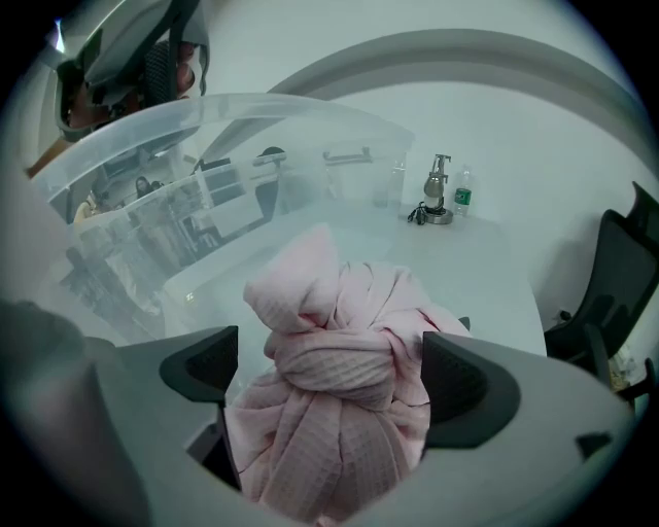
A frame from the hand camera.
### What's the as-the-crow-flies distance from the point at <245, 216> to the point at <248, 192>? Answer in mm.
76

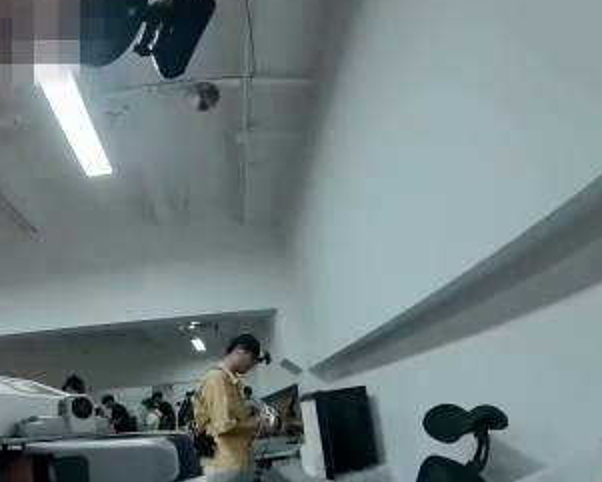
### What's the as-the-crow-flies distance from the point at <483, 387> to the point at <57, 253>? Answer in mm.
3787

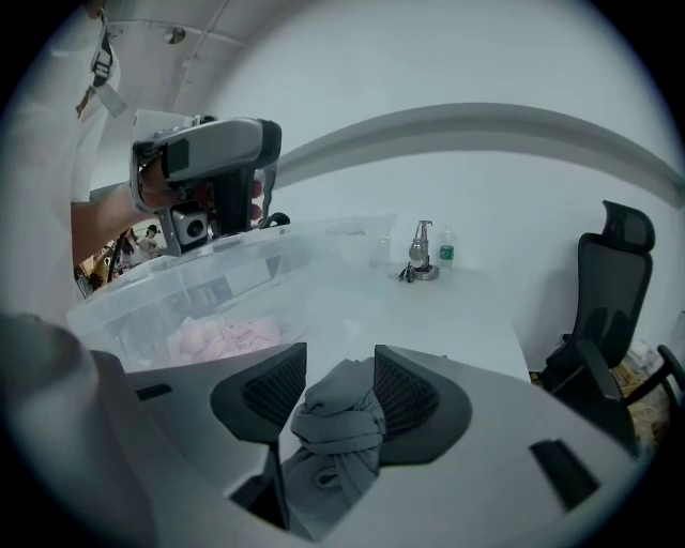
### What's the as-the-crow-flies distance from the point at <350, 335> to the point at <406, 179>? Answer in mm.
737

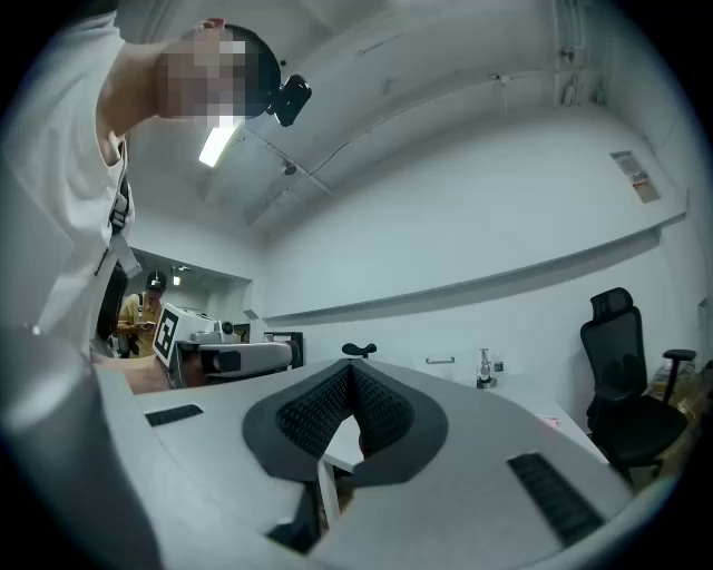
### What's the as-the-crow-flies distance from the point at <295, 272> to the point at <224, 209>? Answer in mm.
1823

